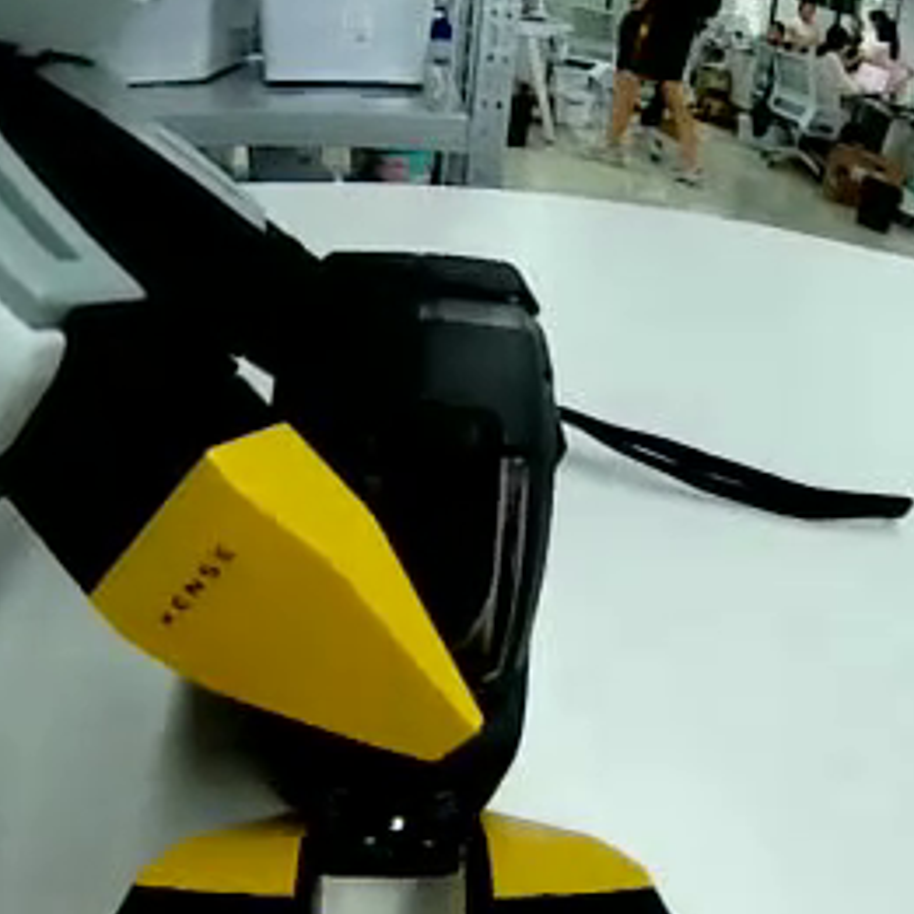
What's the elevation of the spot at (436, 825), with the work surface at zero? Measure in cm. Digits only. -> 1.6
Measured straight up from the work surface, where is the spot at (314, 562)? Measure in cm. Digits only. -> 8.0
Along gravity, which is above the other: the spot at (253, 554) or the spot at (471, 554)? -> spot at (253, 554)
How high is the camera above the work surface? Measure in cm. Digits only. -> 13.0
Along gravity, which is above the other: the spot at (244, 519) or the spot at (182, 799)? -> spot at (244, 519)
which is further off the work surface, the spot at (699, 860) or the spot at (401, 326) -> spot at (401, 326)
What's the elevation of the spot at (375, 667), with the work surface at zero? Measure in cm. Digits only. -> 6.9
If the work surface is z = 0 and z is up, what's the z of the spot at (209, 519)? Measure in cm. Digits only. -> 8.5
